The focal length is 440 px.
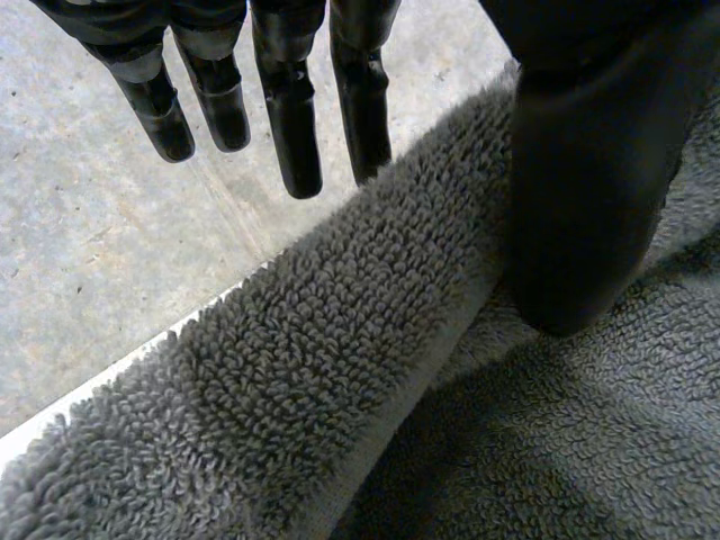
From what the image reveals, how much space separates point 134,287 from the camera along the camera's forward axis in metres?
0.558

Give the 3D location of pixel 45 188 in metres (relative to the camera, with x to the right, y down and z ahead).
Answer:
(-0.367, -0.099, 0.509)

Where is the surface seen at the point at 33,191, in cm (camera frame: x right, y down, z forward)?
(-37.8, -9.5, 50.4)

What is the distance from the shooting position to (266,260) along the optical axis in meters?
0.628

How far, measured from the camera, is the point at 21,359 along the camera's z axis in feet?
1.684

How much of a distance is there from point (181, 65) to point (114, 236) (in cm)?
23.3

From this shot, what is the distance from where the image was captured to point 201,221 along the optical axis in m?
0.587

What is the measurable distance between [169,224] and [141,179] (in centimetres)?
6.4

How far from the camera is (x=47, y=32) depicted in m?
0.498

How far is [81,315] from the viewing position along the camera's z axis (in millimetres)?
536

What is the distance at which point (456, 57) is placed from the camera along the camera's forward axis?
2.424 feet

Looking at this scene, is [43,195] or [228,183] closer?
[43,195]

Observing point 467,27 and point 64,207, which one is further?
point 467,27

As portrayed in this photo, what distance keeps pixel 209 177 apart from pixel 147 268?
0.143 m

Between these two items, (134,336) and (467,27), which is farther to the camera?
(467,27)

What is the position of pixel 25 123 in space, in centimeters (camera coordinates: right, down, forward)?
(-38.0, -17.1, 49.5)

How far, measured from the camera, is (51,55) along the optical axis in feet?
1.642

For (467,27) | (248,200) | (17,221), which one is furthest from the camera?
(467,27)

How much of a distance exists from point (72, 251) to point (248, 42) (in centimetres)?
34.9

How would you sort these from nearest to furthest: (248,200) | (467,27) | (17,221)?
(17,221) < (248,200) < (467,27)

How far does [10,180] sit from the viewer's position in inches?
19.45

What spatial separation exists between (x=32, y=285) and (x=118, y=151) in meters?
0.187

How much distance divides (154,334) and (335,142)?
0.370 meters
